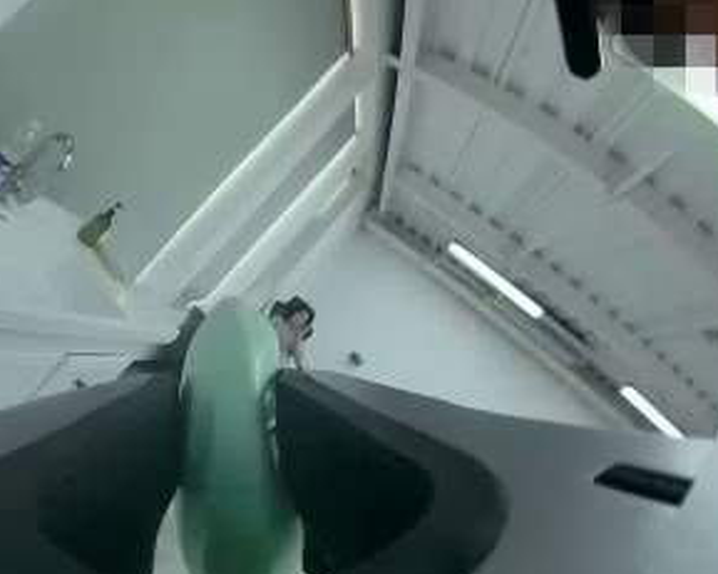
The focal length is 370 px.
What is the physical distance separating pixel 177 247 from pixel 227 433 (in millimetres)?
2090

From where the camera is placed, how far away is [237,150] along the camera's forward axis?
6.181 feet

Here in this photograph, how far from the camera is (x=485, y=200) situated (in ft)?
11.599

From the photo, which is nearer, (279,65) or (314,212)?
(279,65)

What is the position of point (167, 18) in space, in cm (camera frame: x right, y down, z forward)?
(-59.2, -89.1, 92.1)

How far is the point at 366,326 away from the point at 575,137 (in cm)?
297.4

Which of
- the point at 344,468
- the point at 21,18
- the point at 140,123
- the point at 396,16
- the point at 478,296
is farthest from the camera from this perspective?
the point at 478,296

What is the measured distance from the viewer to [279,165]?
6.729ft

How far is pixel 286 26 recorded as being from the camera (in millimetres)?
1487

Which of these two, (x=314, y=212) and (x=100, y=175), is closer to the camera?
(x=100, y=175)

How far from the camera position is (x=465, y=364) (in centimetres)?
462.0

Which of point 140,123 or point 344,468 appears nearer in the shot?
point 344,468

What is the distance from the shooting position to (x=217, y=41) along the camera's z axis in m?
1.192

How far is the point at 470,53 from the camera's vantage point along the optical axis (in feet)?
6.830

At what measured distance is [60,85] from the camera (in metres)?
0.763

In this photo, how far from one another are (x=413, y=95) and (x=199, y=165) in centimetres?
188.1

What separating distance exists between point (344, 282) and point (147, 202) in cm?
311.7

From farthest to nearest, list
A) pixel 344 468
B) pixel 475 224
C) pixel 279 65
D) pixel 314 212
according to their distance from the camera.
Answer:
pixel 475 224 → pixel 314 212 → pixel 279 65 → pixel 344 468

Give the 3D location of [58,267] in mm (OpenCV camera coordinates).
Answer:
(-852, -16, 862)

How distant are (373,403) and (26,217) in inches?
41.29

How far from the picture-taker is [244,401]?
0.102m

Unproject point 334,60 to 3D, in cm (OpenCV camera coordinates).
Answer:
(-8.3, -138.4, 208.3)

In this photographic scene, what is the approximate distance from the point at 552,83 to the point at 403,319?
10.037ft
